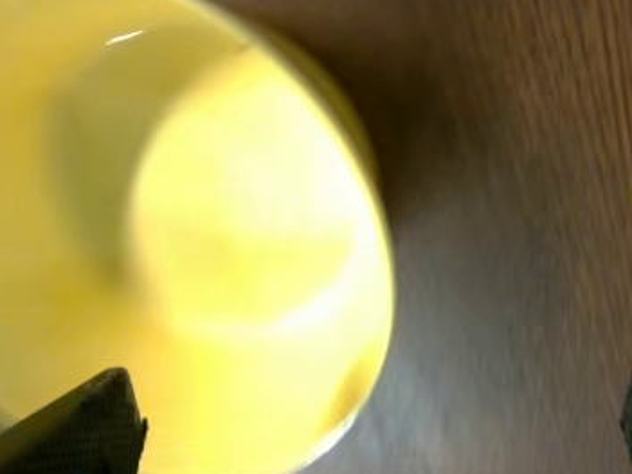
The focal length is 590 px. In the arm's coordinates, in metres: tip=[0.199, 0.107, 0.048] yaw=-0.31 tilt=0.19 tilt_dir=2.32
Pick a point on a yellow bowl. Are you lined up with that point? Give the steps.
Yellow bowl: at (101, 190)
Going straight down, the gripper lands at: (424, 240)
Offset right in the picture ≈ -0.088 m
Offset up in the picture ≈ 0.009 m
Picture right, in the arm's axes = (cos(yaw), sin(yaw)) = (cos(-0.31), sin(-0.31)) = (0.952, -0.305)
Picture up, in the arm's axes = (-sin(yaw), cos(yaw)) = (0.305, 0.952)
Move = offset right * picture right + offset up * picture up = -0.088 * (0.952, -0.305) + 0.009 * (0.305, 0.952) = (-0.081, 0.035) m
Goal = tip + move = (0.199, 0.107) + (-0.081, 0.035) = (0.118, 0.142) m
Distance to move = sqrt((-0.081)^2 + 0.035^2) = 0.088 m
Lined up (within 0.02 m)? 0.088 >= 0.02, so no
